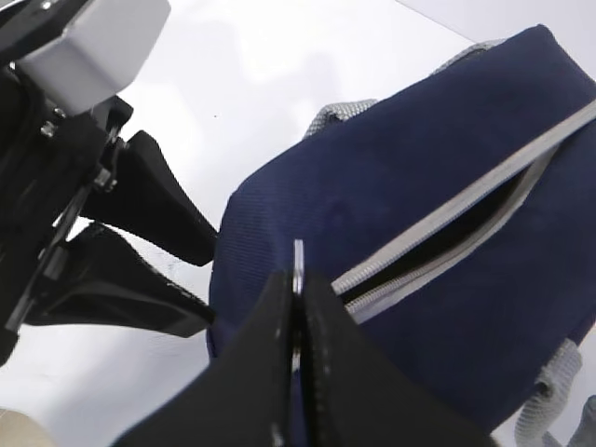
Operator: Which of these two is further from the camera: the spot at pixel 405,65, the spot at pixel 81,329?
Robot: spot at pixel 405,65
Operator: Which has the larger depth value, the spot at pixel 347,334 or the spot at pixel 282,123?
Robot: spot at pixel 282,123
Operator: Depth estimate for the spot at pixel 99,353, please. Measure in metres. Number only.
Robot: 0.369
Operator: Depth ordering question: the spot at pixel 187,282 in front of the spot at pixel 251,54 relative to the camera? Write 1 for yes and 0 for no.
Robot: 1
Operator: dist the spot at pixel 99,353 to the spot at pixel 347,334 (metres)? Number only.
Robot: 0.343
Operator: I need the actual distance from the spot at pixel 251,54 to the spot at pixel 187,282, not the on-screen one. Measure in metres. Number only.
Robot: 0.282
